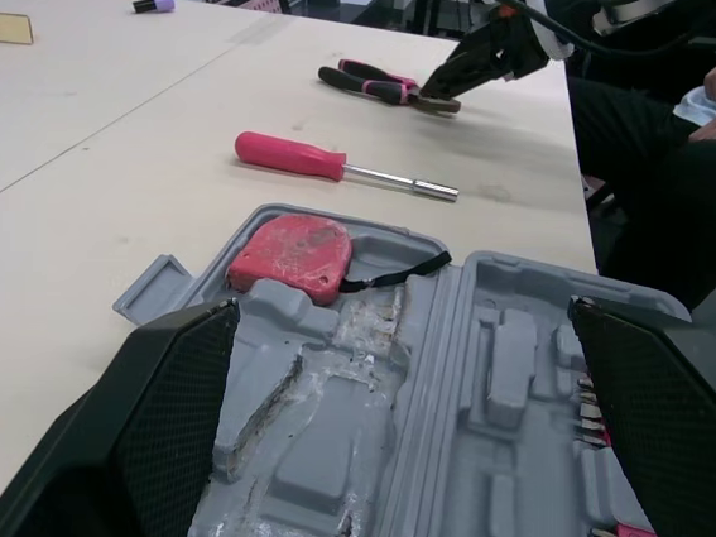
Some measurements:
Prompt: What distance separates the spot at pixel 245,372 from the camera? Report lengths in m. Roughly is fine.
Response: Estimated at 0.22 m.

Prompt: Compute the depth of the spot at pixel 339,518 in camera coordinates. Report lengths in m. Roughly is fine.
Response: 0.18 m from the camera.

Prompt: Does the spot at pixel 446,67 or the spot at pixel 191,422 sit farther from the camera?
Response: Probably the spot at pixel 446,67.

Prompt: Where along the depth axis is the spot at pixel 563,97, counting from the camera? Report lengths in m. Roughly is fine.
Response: Looks like 0.56 m.

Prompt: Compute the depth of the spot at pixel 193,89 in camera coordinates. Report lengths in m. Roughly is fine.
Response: Approximately 0.49 m.

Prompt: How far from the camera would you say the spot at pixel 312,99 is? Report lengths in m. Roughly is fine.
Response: Roughly 0.50 m.

